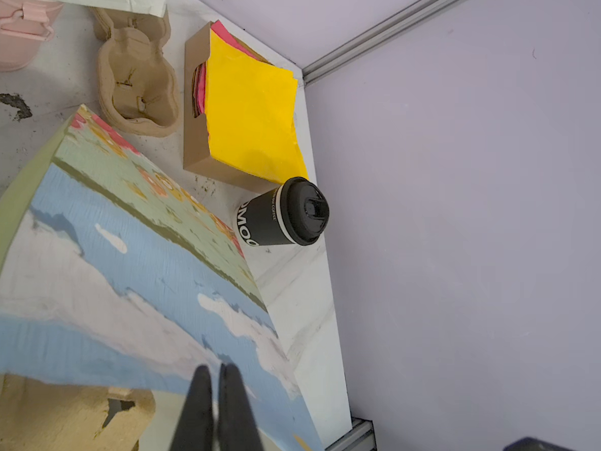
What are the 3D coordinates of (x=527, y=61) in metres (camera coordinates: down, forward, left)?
(-0.258, 0.652, -0.363)

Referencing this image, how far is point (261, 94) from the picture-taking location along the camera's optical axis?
56.6cm

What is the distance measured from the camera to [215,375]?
0.515ft

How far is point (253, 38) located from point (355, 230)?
0.437 meters

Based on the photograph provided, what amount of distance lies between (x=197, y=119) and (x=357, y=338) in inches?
21.67

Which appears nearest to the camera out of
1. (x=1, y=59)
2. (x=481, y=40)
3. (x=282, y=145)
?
(x=1, y=59)

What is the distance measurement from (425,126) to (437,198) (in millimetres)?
134

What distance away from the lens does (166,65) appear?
1.277 ft

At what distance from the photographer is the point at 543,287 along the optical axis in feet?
2.092

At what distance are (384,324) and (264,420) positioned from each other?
63.9 cm

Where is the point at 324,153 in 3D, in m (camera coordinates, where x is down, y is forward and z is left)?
(-0.163, 0.842, -0.049)

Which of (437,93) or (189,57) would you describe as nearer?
(189,57)

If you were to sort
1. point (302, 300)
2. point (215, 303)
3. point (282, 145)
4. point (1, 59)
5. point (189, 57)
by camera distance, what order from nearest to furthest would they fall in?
point (215, 303)
point (1, 59)
point (189, 57)
point (282, 145)
point (302, 300)

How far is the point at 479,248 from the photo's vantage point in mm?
681

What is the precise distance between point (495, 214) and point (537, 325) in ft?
0.544

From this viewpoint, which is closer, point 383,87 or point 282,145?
point 282,145

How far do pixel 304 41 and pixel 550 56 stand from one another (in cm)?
41.8

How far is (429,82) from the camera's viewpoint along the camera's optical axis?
72.9 cm

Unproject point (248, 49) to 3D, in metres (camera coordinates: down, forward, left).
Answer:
(-0.273, 0.541, 0.086)

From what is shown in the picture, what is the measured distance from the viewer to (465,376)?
0.687m

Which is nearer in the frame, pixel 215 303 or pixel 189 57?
pixel 215 303

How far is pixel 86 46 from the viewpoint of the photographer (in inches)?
13.88

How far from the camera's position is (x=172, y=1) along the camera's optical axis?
486 mm
